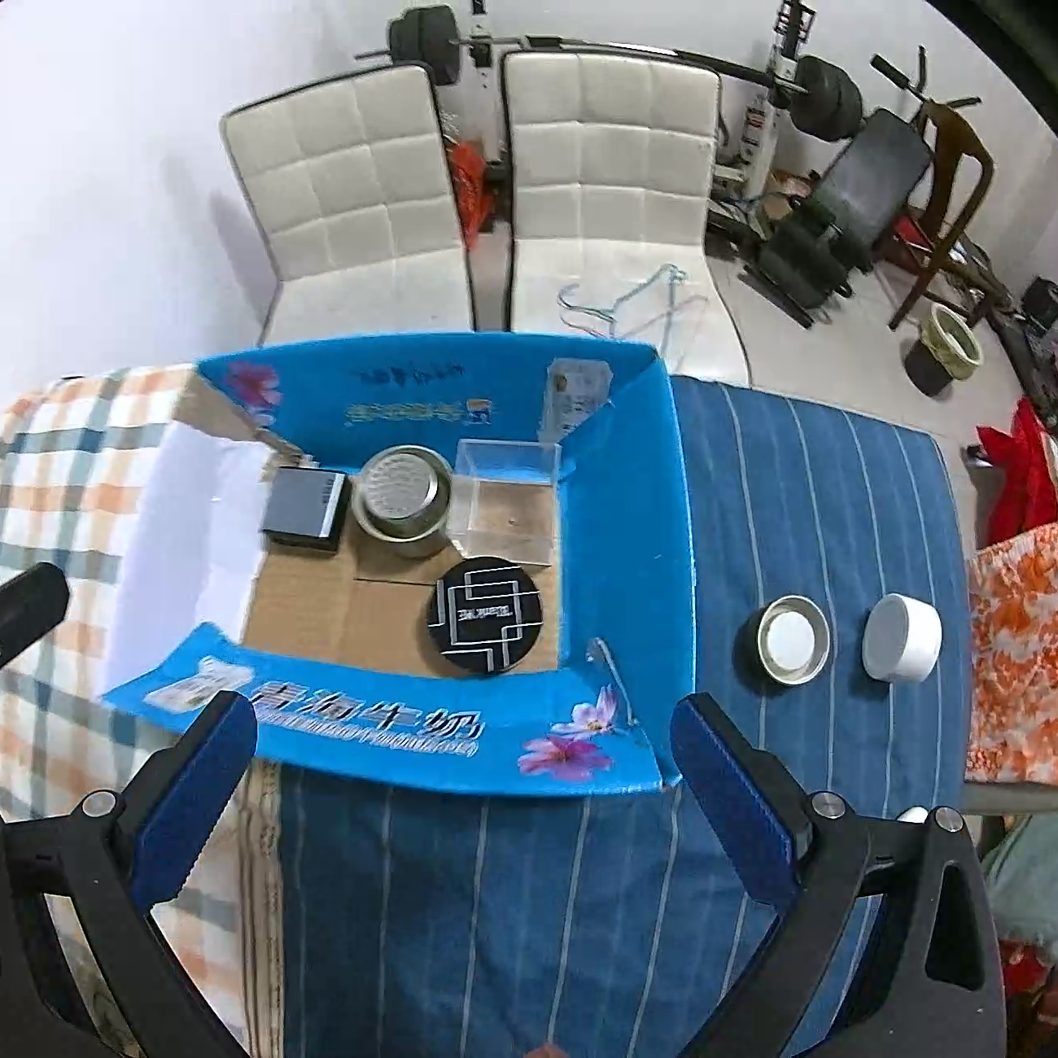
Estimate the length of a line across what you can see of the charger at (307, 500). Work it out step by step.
Real size ≈ 5.7 cm
Edges: (298, 547), (314, 469)
Size in pixels = √((314 − 298)² + (547 − 469)²) = 80 px
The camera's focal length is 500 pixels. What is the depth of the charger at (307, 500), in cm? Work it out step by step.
Distance from the camera = focal length × real size ÷ size in pixels = 500 × 5.7 ÷ 80 = 35.6 cm
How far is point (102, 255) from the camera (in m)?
0.559
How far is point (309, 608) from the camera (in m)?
0.349
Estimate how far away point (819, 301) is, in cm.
109.5
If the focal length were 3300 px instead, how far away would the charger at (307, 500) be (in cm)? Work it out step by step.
Distance from the camera = focal length × real size ÷ size in pixels = 3300 × 5.7 ÷ 80 = 235.1 cm
